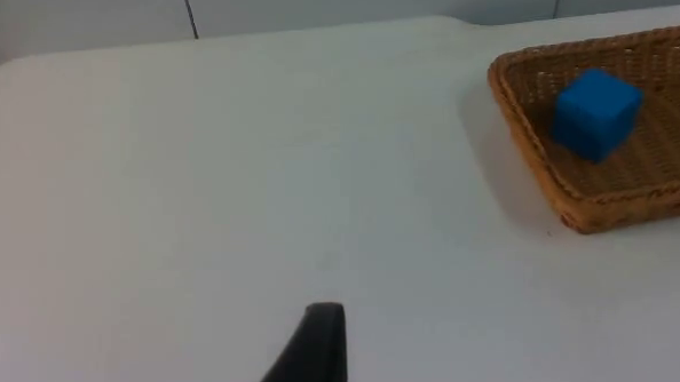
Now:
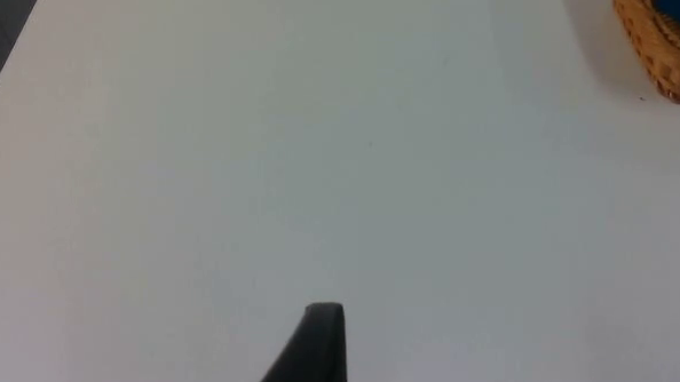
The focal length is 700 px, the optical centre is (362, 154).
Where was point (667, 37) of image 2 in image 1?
[563, 187]
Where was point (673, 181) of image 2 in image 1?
[588, 322]
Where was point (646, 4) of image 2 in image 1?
[540, 152]
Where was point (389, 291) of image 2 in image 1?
out of view
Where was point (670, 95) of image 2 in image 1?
[574, 228]
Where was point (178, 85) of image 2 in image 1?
[97, 279]
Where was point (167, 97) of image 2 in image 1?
[87, 295]
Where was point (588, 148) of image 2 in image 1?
[507, 296]
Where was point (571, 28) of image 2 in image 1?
[477, 164]
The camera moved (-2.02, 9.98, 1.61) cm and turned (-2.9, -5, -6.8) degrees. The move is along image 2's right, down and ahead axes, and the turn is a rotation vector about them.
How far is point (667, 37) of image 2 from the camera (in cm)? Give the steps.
Same point in image 1: (563, 187)
Lens distortion: small
Corrected for the turn = (563, 187) rotated by (2.9, 5, 6.8) degrees = (627, 180)
Disparity in y = 180 - 37 = 143 px
Pixels from centre = 180 - 154 = 26 px
Depth = (focal length * move down - pixels from centre * move ahead) / disparity = (700 * 9.98 - 26 * 1.61) / 143 = (6986 - 41.86) / 143 = 6944.14 / 143 = 48.6 cm
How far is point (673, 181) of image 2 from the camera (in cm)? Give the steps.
Same point in image 1: (588, 322)
Lens distortion: small
Corrected for the turn = (588, 322) rotated by (2.9, 5, 6.8) degrees = (634, 319)
Disparity in y = 319 - 181 = 138 px
Pixels from centre = 319 - 154 = 165 px
Depth = (focal length * move down - pixels from centre * move ahead) / disparity = (700 * 9.98 - 165 * 1.61) / 138 = (6986 - 265.65) / 138 = 6720.35 / 138 = 48.7 cm
